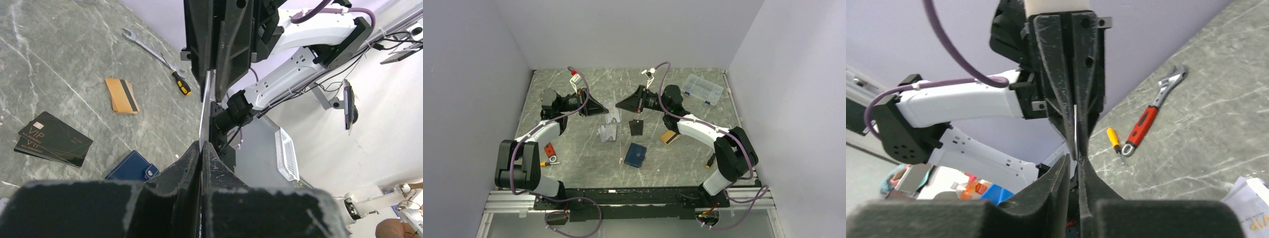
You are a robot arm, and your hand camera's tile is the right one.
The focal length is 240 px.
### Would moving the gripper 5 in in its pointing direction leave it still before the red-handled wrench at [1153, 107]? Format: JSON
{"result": true}

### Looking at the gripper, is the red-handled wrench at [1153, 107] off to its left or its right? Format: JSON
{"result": "right"}

